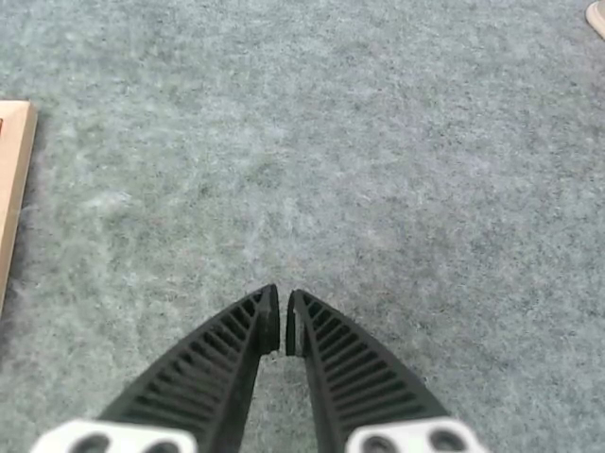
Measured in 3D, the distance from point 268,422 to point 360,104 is 15.7 cm.
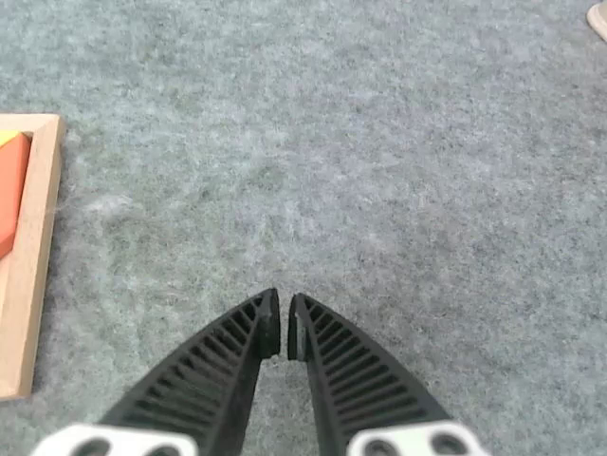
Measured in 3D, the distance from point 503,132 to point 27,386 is 24.1 cm.
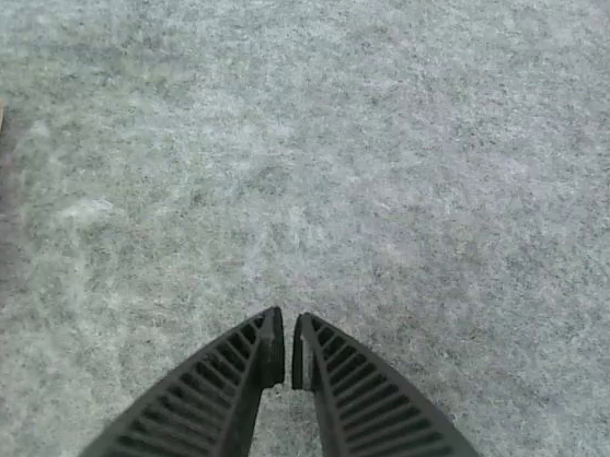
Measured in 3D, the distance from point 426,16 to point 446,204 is 10.7 cm.
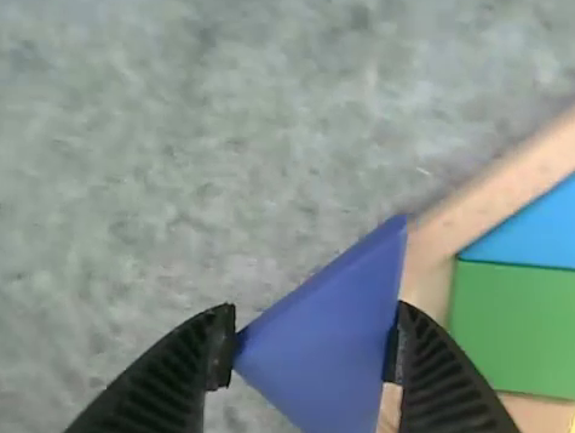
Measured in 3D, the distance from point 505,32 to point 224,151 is 7.4 cm.
